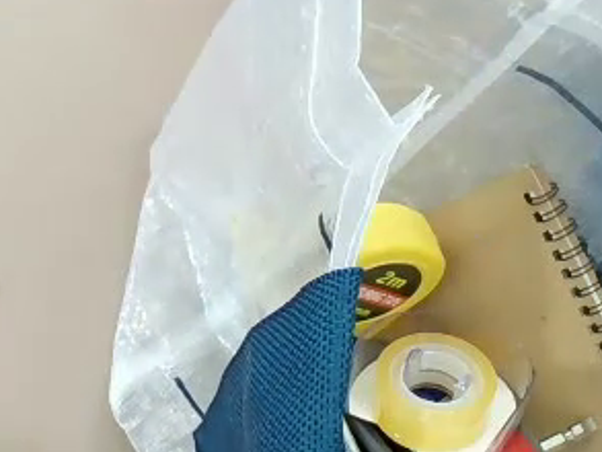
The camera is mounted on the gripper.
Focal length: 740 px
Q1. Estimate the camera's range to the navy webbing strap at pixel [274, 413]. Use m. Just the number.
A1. 0.135

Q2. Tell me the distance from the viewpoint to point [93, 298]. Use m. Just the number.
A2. 0.348

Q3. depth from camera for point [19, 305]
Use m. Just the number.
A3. 0.339

